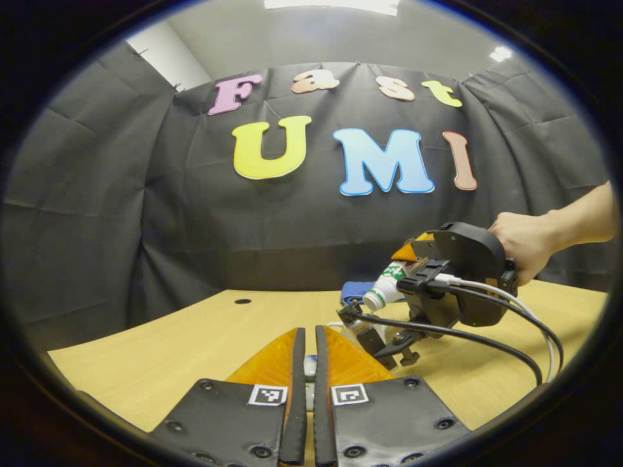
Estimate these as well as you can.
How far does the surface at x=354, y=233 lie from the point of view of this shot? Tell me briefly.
Estimated at 731 millimeters.
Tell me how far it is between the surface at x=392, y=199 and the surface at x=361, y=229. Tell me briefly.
Somewhere around 178 millimeters.
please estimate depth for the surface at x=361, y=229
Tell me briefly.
About 729 millimeters.
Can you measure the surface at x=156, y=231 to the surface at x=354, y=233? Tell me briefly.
Around 829 millimeters.
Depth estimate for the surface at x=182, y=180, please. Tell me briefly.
767 millimeters or so.
